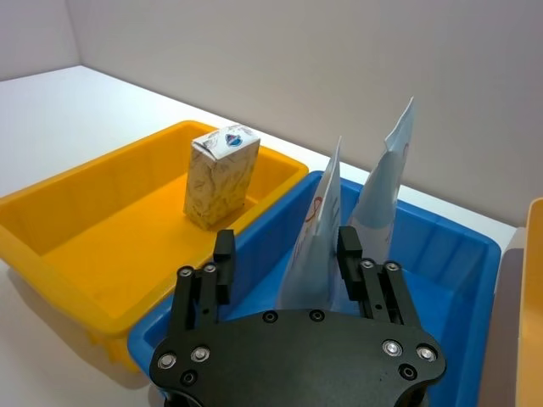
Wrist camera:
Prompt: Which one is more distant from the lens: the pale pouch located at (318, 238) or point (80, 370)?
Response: point (80, 370)

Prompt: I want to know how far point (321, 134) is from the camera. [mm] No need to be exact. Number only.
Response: 464

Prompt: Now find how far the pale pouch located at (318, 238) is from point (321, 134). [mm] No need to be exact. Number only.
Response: 334

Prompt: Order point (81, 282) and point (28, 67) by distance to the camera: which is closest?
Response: point (81, 282)

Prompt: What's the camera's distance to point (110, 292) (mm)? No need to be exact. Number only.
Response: 274

